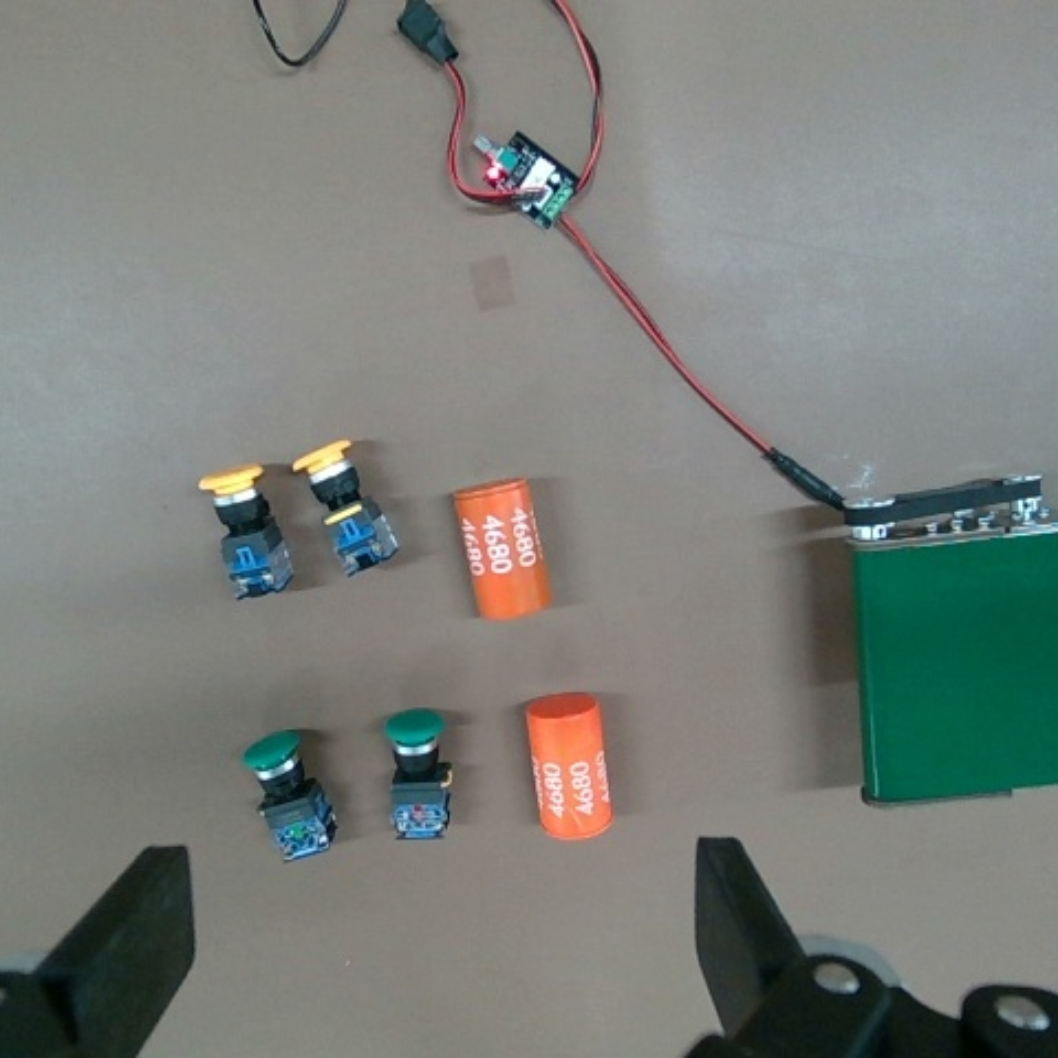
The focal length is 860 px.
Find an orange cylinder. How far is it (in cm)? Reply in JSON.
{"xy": [567, 721], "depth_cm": 52.0}
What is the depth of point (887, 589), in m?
0.475
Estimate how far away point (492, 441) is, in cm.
53.9
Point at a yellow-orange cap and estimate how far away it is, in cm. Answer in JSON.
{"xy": [331, 452], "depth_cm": 51.4}
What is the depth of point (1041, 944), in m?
0.575
